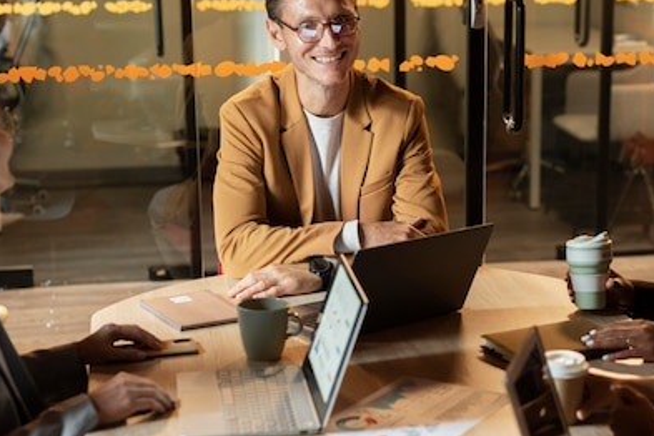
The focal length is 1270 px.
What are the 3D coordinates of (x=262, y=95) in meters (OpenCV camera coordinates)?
(-0.15, -0.29, 3.00)

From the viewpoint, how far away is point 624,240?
554cm

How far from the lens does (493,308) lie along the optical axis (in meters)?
2.46

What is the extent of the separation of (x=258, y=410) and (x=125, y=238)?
3.28 meters

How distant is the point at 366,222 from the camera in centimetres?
294

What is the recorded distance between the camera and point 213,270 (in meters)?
4.96

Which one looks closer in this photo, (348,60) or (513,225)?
(348,60)

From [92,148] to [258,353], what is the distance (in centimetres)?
295

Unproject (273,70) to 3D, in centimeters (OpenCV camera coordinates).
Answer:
(-20, -54, 470)

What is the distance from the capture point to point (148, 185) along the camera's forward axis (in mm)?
5016

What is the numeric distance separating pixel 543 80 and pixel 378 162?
2464 millimetres

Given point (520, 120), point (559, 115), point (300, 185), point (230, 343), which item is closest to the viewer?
point (230, 343)

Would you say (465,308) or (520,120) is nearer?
(465,308)

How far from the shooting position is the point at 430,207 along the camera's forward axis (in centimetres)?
296

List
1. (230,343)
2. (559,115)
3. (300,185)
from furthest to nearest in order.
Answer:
1. (559,115)
2. (300,185)
3. (230,343)

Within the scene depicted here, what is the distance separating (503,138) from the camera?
5387 mm

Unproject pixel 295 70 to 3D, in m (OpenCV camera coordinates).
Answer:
(-0.07, -0.35, 3.04)

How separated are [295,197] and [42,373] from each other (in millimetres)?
956

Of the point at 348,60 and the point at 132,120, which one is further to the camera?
the point at 132,120

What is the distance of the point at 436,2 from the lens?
196 inches

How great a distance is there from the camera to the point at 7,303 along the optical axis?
4.89 m

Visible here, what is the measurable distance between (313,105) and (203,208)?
198 centimetres

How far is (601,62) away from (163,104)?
1813 mm
